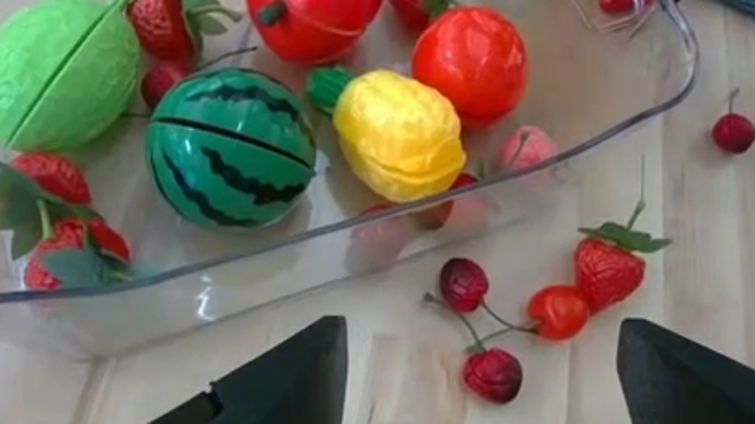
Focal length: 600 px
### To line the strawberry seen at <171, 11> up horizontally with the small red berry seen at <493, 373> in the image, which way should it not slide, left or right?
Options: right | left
left

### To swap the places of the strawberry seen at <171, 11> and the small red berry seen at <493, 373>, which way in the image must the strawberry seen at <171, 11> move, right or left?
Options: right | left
right

